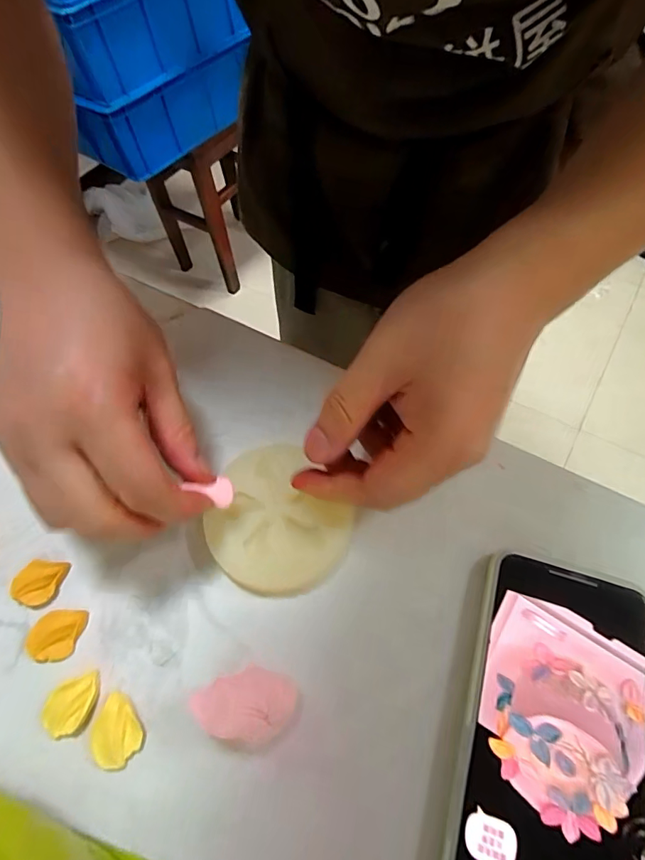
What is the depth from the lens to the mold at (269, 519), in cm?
26.1
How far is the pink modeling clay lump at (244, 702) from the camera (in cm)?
21.4
